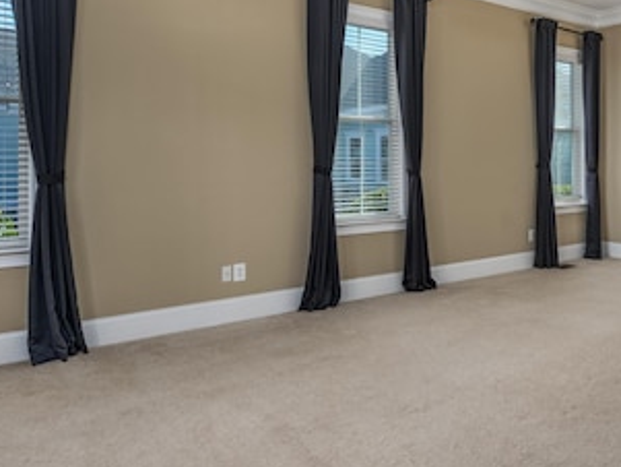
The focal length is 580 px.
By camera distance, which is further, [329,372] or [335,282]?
[335,282]

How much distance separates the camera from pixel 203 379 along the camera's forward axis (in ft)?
11.1

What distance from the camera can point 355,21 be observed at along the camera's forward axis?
4.81 m

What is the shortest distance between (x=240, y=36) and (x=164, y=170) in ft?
3.66

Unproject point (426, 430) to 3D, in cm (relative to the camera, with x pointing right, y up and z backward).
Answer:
(52, -85, -260)

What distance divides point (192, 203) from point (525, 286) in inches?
118

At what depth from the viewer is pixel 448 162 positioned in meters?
5.33

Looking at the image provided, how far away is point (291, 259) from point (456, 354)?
5.24ft

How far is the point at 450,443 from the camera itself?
2.48 meters

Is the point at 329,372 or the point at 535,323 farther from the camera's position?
the point at 535,323

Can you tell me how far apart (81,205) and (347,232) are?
1.98m

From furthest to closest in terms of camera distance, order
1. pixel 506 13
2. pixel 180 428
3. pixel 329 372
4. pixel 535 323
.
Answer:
pixel 506 13 > pixel 535 323 > pixel 329 372 > pixel 180 428

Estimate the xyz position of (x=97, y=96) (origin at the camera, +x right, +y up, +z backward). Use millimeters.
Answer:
(-1298, 887, -3872)

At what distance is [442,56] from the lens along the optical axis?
5.18 metres

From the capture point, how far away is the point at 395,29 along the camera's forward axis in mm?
4828

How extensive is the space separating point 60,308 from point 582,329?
331 centimetres

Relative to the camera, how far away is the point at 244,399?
10.1ft

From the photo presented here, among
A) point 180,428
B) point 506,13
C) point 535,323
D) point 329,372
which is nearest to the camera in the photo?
point 180,428

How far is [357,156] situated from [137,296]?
80.5 inches

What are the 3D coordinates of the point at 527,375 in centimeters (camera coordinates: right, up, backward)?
(120, -77, -313)

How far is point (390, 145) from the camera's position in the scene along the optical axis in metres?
5.14

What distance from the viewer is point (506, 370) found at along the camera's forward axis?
3.21 meters

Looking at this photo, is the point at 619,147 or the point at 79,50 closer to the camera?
the point at 79,50
